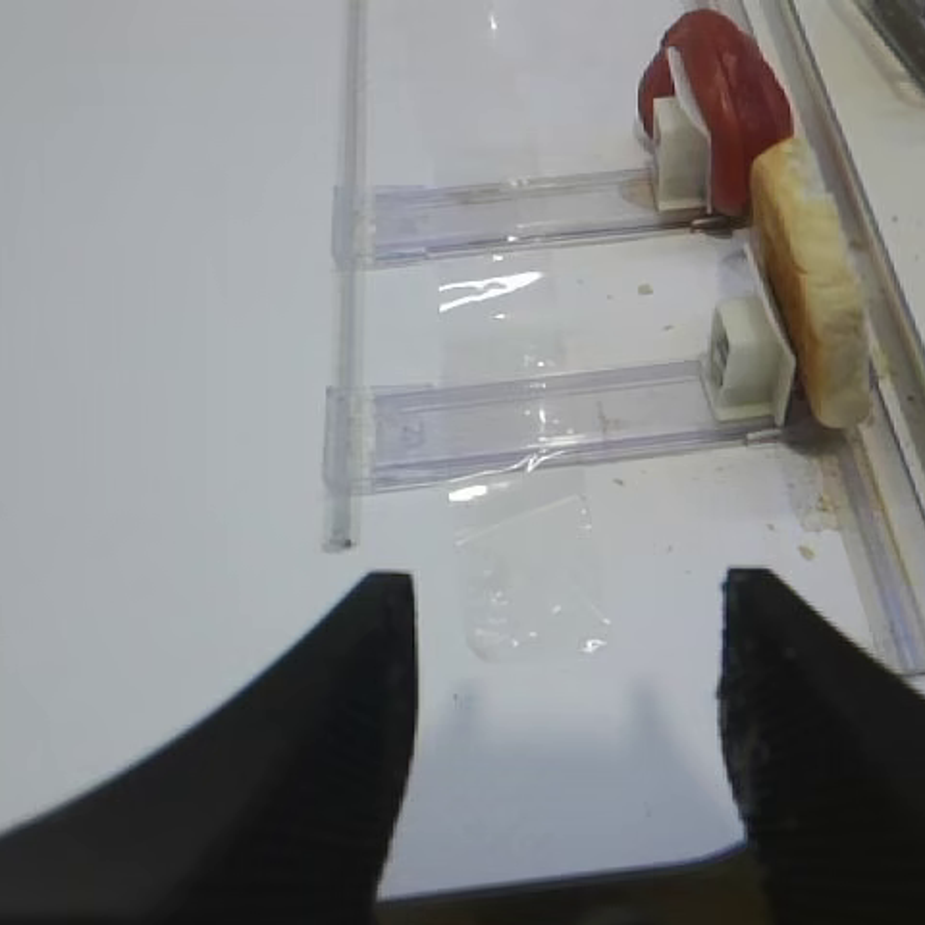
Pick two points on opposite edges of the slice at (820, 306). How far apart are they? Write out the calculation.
Physical size ≈ 8.5 cm
Opposite edges: (773, 148), (856, 423)
Size in pixels = sqrt((856 - 773)^2 + (423 - 148)^2) = 287 px
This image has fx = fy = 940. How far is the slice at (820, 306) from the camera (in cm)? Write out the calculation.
Distance from the camera = focal length * physical size / size in pixels = 940 * 8.5 / 287 = 27.8 cm
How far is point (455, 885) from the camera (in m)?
0.25
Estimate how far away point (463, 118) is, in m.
0.42
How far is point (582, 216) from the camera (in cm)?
38.2
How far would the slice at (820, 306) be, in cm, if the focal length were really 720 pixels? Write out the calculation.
Distance from the camera = focal length * physical size / size in pixels = 720 * 8.5 / 287 = 21.3 cm
